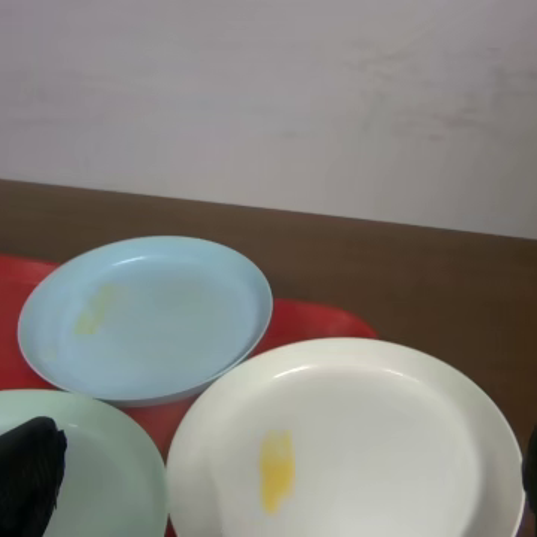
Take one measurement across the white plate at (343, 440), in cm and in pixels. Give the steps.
Physical size: about 18.5 cm
Edge pixels: (175, 437), (513, 437)
Size in the image = 513 - 175 = 338 px
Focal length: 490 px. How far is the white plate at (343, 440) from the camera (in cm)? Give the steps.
Distance from the camera = focal length * physical size / size in the image = 490 * 18.5 / 338 = 26.8 cm
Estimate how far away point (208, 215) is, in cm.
60.1
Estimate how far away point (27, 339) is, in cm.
33.8
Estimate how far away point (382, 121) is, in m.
0.565
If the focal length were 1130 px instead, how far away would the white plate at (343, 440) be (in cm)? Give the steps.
Distance from the camera = focal length * physical size / size in the image = 1130 * 18.5 / 338 = 61.8 cm
